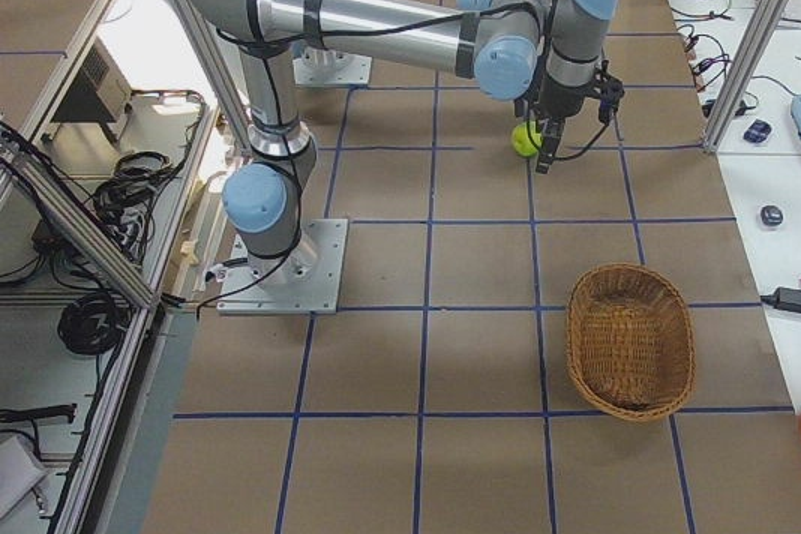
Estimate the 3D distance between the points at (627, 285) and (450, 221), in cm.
43.6
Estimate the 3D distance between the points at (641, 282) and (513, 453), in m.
0.449
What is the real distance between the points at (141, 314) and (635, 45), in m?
1.856
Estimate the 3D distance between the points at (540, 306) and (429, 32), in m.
0.613
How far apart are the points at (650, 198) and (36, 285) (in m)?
2.117
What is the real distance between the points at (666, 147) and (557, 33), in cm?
72.4
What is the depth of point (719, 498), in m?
0.980
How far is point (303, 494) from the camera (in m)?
0.990
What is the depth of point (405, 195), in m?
1.345
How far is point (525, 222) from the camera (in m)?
1.299
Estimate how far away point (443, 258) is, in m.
1.252
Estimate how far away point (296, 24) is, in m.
0.701
